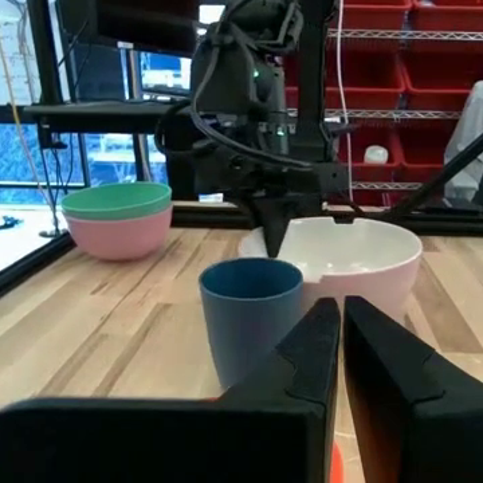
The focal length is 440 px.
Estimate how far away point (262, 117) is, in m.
0.419
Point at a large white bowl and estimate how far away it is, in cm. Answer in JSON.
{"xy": [356, 259], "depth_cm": 57.3}
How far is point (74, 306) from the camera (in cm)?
49.3
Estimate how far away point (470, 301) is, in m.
0.524
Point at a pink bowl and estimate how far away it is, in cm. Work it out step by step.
Location: (114, 240)
Edges: (75, 240), (168, 231)
Span in the image = sqrt((168 - 75)^2 + (240 - 231)^2) = 93 px
Real span ≈ 12.5 cm
Distance = focal length * real span / span in the image = 440 * 12.5 / 93 = 59.1 cm
